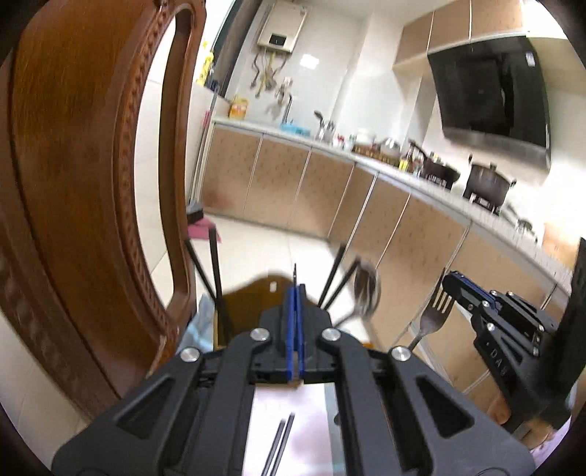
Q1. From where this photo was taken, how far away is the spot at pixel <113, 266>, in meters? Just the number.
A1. 0.159

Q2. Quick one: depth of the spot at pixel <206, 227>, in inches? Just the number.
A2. 58.8

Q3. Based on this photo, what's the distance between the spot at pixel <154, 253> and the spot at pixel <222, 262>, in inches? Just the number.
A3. 16.5

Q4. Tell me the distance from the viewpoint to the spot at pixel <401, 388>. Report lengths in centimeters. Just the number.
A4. 5.1

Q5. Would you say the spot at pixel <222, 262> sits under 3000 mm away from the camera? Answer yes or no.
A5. Yes

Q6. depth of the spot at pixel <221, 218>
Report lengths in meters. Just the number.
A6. 1.807

